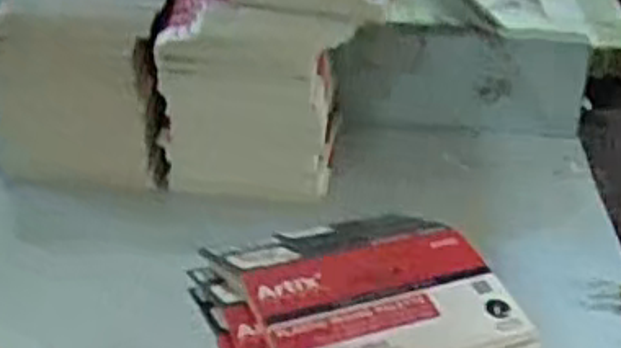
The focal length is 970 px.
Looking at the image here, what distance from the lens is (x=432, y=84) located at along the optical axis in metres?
0.749

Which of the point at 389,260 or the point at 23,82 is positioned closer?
the point at 389,260

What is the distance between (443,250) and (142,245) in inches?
9.68

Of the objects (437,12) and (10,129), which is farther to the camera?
(437,12)

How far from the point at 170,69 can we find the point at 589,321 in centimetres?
30.7

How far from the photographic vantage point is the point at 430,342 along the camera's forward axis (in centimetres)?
36.7

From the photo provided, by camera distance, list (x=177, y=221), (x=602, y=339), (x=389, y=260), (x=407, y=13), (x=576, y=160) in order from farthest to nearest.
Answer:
1. (x=407, y=13)
2. (x=576, y=160)
3. (x=177, y=221)
4. (x=602, y=339)
5. (x=389, y=260)

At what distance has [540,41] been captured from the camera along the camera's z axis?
0.754 metres

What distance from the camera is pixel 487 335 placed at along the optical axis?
14.68 inches

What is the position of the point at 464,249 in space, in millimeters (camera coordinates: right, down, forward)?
(67, 33, 416)

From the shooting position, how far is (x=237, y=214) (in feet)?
2.139

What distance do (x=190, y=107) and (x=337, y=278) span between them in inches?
11.09

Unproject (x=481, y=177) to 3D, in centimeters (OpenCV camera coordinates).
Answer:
(12.7, 0.3, 71.3)

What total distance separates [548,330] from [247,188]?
0.225 metres

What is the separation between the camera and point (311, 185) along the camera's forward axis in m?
0.664

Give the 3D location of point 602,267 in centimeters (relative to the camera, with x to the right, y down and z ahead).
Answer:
(18.1, 5.8, 59.4)

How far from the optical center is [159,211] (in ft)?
2.144

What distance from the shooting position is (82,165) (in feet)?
2.230

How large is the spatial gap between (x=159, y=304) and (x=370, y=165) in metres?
0.287

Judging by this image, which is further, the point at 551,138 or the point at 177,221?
the point at 551,138

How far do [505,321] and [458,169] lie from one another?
1.128 ft

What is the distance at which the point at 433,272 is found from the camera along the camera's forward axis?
0.403 m

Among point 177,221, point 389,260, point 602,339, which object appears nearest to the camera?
point 389,260
